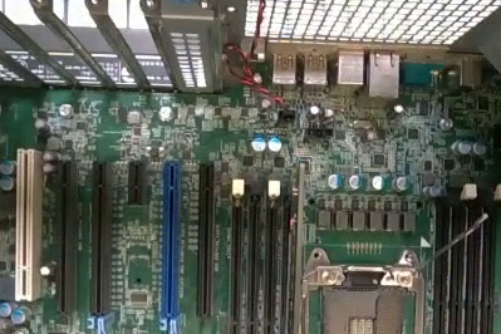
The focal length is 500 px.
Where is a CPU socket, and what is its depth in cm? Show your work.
Pixel: (364, 325)
Edges: (298, 326), (422, 327)
Span in pixels = sqrt((422 - 298)^2 + (327 - 326)^2) = 124 px
Physical span: about 7.7 cm
Depth = focal length * physical span / span in pixels = 500 * 7.7 / 124 = 31.0 cm
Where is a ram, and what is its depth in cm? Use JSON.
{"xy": [270, 276], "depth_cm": 29.6}
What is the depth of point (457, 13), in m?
0.221
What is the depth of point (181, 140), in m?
0.295
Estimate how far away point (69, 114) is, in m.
0.290
